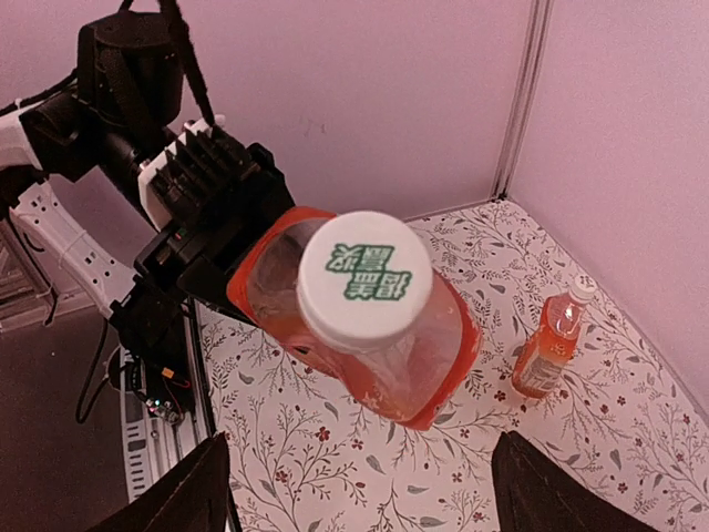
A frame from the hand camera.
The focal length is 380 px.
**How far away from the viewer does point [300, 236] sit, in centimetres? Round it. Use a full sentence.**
The range from the camera to point [300, 236] is 13cm.

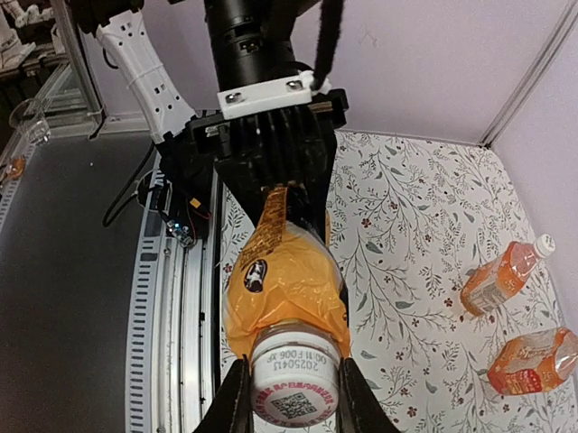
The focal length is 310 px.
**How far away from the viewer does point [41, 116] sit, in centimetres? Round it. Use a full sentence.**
The range from the camera to point [41, 116] is 52cm.

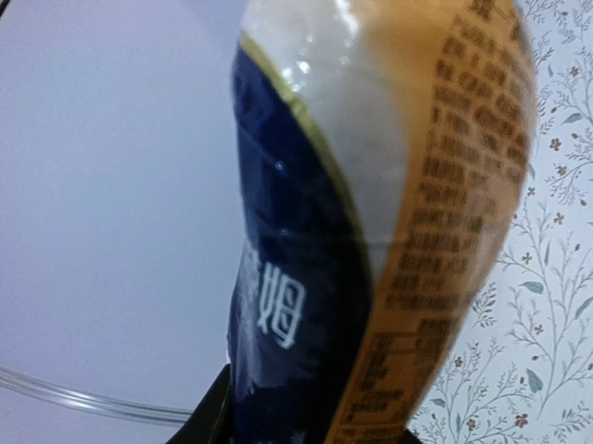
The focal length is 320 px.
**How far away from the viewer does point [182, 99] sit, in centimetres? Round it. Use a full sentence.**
The range from the camera to point [182, 99] is 57cm.

